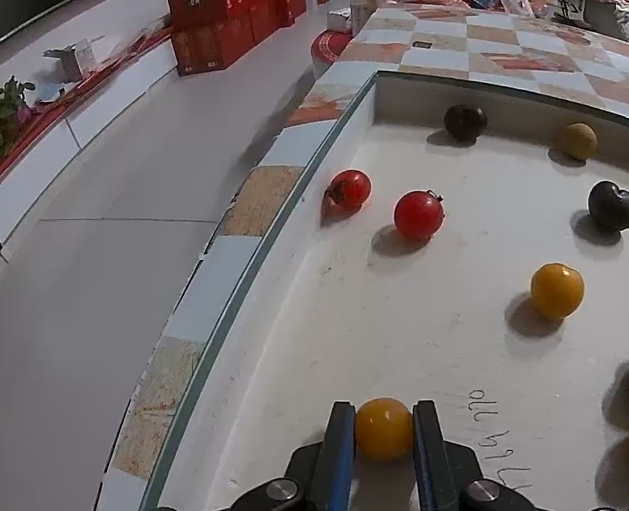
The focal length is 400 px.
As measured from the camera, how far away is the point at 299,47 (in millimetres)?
2130

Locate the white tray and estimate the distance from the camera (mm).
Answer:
[355,335], 150 mm

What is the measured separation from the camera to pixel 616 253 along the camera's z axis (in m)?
0.16

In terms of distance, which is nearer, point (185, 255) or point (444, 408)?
point (444, 408)

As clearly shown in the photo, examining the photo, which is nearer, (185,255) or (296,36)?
(185,255)

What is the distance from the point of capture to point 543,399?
0.12 m

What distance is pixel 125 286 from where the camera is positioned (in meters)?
1.02

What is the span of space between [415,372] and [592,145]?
0.20m

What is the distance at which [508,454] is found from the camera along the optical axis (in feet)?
0.35

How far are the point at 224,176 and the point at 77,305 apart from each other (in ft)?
2.00

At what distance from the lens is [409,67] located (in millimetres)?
347

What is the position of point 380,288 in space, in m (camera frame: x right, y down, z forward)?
(0.027, 0.014, 0.164)

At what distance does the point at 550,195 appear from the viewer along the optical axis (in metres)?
0.19

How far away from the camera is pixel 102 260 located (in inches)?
43.81

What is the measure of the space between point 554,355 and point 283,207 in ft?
0.40

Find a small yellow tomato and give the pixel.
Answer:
(384, 429)

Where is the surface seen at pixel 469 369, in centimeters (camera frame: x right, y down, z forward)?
(5.5, 4.1, 13.2)

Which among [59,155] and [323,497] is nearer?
[323,497]

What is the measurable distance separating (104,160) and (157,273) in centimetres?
84.3
